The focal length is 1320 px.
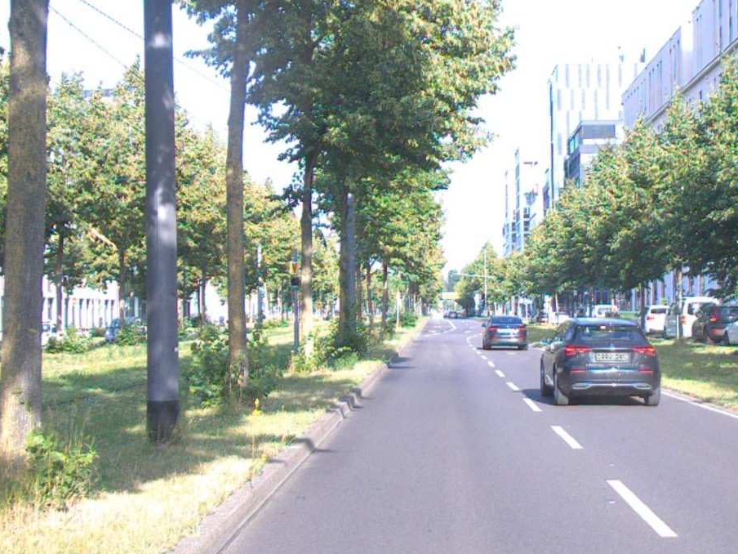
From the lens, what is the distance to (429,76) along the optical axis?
26.8 metres

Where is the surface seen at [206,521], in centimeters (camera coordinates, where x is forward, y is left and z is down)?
(866, 105, 152)

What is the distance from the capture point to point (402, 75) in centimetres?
2687

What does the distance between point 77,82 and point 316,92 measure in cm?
2479

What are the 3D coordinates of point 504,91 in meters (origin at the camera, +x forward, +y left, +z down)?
(28.41, -2.92, -3.80)

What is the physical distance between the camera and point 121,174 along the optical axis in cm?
4832

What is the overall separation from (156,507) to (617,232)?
41.4m

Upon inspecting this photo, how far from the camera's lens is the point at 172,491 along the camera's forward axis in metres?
10.1

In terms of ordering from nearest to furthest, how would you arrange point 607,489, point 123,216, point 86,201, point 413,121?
point 607,489 → point 413,121 → point 86,201 → point 123,216

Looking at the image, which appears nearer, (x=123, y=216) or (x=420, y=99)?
(x=420, y=99)

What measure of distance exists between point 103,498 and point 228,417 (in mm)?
8070

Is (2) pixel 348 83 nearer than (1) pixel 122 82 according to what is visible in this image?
Yes

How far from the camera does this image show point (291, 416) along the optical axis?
17.0m

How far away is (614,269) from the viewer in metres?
58.0

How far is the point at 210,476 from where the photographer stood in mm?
10968

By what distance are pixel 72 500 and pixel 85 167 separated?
40.1 metres

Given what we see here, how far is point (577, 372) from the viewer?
2070 cm

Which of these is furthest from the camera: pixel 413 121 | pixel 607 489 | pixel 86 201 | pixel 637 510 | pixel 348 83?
pixel 86 201

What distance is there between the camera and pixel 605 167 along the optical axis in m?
58.0

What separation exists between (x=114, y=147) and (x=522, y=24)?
23.3 meters

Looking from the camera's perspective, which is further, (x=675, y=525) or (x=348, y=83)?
(x=348, y=83)

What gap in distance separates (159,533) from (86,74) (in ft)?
142

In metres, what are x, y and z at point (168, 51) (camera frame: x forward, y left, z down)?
(13.81, 2.06, -2.20)
